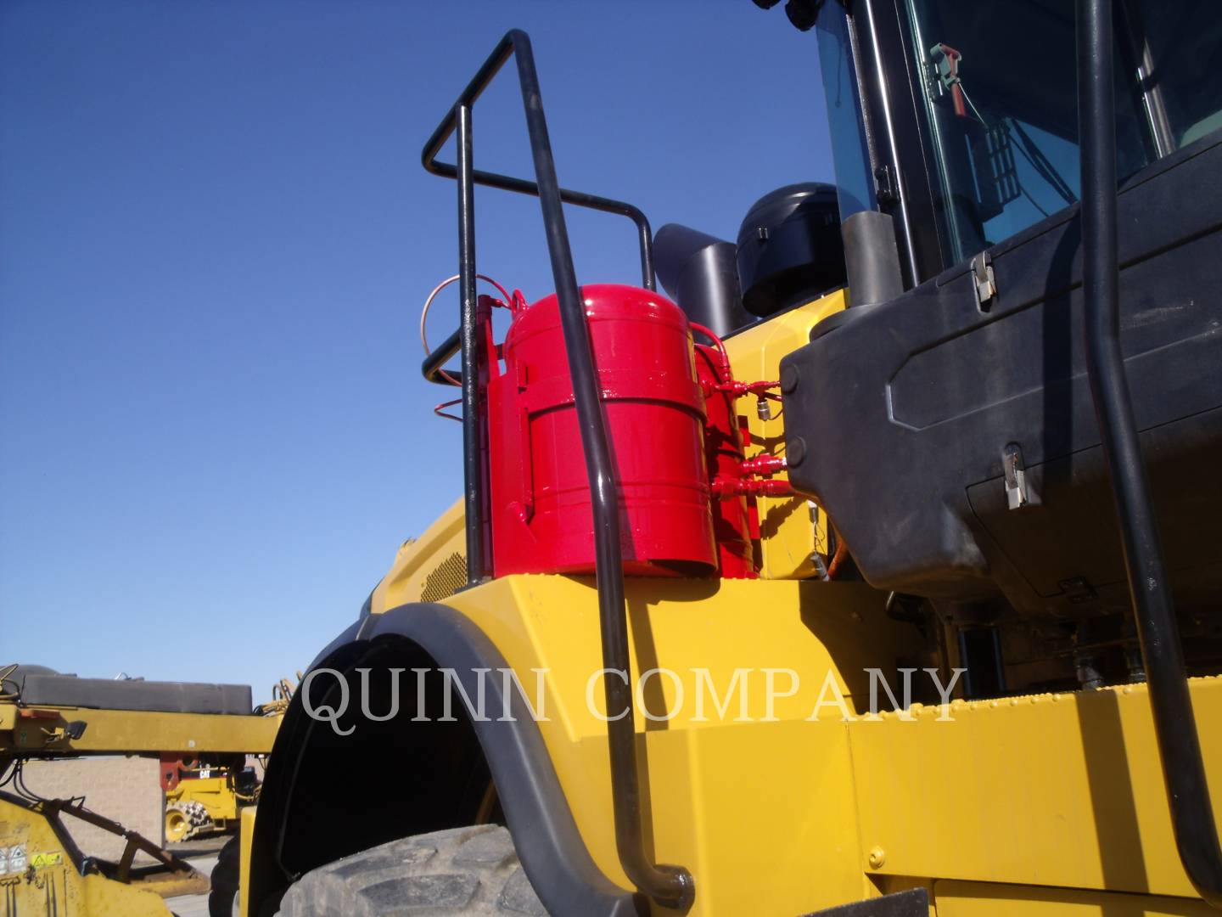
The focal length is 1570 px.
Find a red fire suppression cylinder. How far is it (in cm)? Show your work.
Pixel: (632, 430)
Edge pixels: (591, 570), (600, 284)
Apparent size = √((600 - 591)² + (570 - 284)²) = 286 px
True size ≈ 62.0 cm
Distance = focal length × true size / apparent size = 1570 × 62.0 / 286 = 340.3 cm
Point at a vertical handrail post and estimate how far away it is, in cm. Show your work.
Pixel: (469, 345)
Edge pixels: (462, 103), (473, 583)
Apparent size = √((473 - 462)² + (583 - 103)²) = 480 px
True size ≈ 109.3 cm
Distance = focal length × true size / apparent size = 1570 × 109.3 / 480 = 357.5 cm
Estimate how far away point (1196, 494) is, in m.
2.617
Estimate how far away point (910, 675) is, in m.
3.368
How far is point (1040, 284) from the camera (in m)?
2.729
